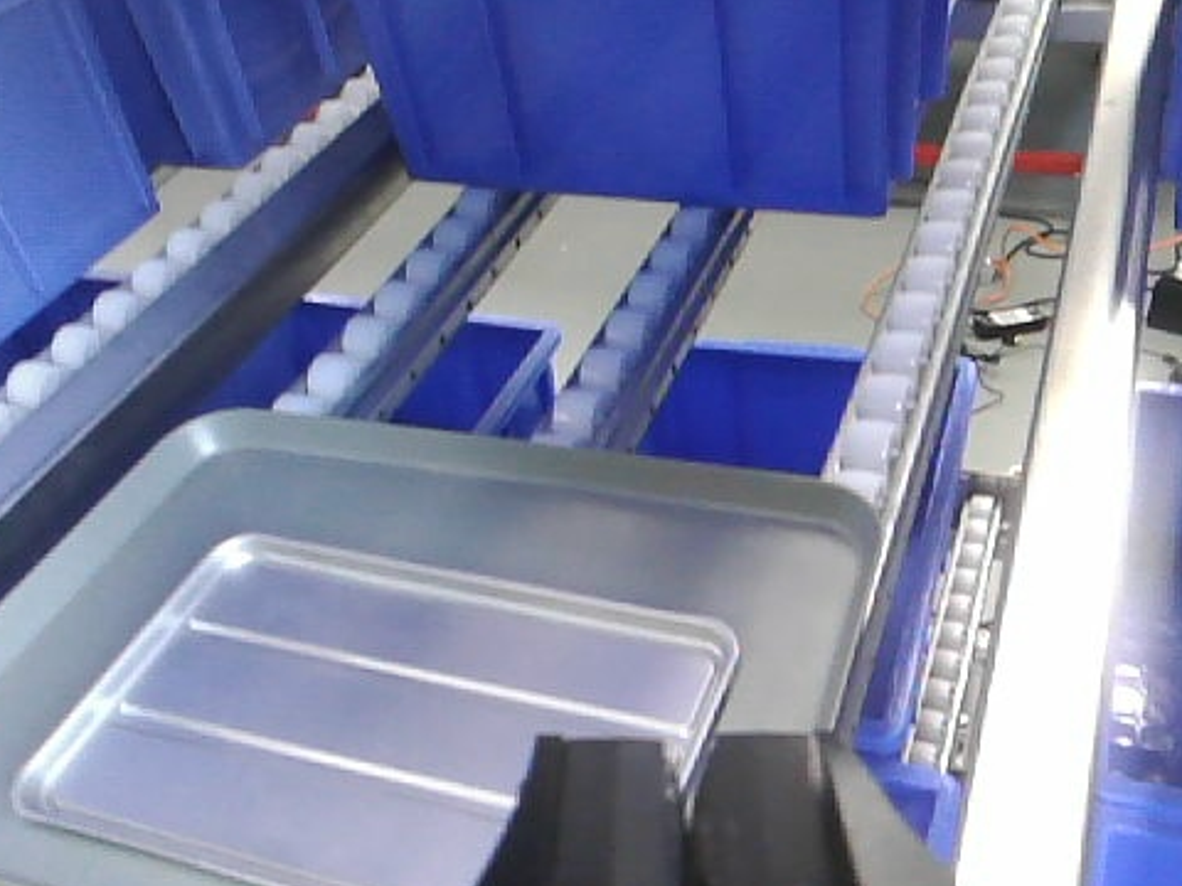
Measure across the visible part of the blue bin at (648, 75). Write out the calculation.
True span ≈ 31.6 cm
Edge pixels: (380, 75), (917, 75)
Span in pixels = 917 − 380 = 537 px
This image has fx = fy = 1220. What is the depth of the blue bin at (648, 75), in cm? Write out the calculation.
Depth = focal length × true span ÷ span in pixels = 1220 × 31.6 ÷ 537 = 71.8 cm
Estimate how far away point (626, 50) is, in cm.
67.0
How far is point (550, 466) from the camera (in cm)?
54.5
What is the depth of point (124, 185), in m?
0.728
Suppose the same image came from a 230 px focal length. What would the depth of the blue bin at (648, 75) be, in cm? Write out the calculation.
Depth = focal length × true span ÷ span in pixels = 230 × 31.6 ÷ 537 = 13.5 cm
